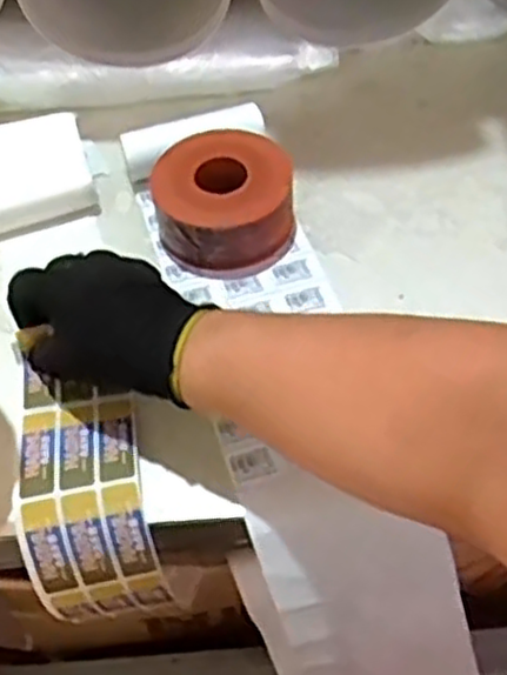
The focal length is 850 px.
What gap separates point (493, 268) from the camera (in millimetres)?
602

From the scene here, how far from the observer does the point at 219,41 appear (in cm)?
71.1

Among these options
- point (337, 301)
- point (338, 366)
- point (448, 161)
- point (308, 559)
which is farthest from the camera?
point (448, 161)

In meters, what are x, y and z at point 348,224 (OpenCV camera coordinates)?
(0.069, -0.083, 0.618)

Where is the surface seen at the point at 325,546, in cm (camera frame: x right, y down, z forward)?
(4.2, 12.2, 50.9)

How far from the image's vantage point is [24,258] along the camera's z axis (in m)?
0.616

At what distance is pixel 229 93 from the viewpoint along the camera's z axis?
0.702 m

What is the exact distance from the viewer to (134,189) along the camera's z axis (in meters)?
0.659

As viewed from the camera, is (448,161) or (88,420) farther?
(448,161)

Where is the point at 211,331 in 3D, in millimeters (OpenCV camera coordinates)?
(-22, -4, 447)

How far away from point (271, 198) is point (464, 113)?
20.4cm

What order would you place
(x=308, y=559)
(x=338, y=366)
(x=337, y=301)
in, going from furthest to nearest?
1. (x=337, y=301)
2. (x=308, y=559)
3. (x=338, y=366)

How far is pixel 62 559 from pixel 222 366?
16.4 centimetres

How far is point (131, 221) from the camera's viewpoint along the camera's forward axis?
25.09 inches

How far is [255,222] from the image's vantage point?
578mm

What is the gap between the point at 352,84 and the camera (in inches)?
27.97

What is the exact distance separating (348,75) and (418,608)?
1.397ft

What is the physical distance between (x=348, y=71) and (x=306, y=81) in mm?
39

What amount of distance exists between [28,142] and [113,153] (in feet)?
0.222

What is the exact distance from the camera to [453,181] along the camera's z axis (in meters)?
0.639

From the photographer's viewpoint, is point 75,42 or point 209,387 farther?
point 75,42

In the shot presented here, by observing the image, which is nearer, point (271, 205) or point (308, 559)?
point (308, 559)

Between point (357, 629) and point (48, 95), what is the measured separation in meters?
0.472
